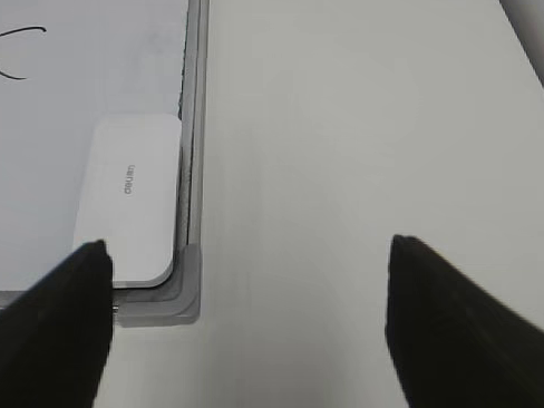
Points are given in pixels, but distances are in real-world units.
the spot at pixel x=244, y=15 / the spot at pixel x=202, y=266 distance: 266 mm.
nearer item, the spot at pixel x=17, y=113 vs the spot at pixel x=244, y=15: The spot at pixel x=17, y=113.
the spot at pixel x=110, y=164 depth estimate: 358 mm.
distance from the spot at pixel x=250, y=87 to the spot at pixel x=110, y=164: 152 mm.
